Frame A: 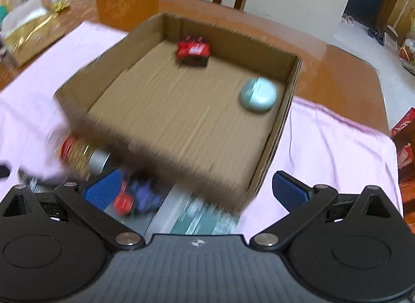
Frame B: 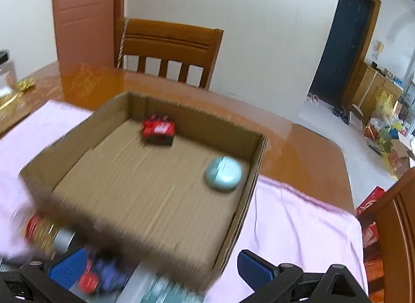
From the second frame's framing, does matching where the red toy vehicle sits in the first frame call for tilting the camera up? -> No
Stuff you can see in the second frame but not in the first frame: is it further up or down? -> Up
